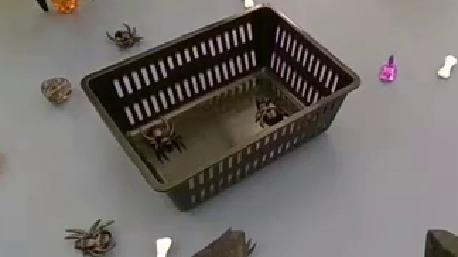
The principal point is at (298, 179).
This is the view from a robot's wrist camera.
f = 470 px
Query: Where would the white bone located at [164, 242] be in the camera's coordinate system (x right, y down, z forward)? Give x, y, z in inches.
Result: (-3.2, 1.6, 11.4)
Query: Position of the dark trinket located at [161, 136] w.r.t. the fingertips, camera axes x right, y down, z forward, in inches.
Result: (-4.2, -1.9, 9.0)
Query: camera frame (x right, y down, z forward): where is the black spider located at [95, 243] relative to the fingertip point, in inches?
Result: (-5.3, 0.9, 7.0)
